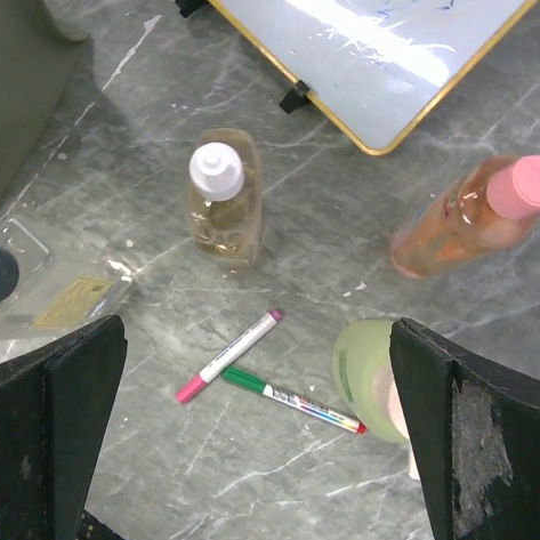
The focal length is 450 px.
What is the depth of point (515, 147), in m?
0.45
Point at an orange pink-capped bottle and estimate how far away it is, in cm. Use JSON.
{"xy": [490, 210], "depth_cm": 26.6}
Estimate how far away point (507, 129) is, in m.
0.45
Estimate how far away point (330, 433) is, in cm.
41.9
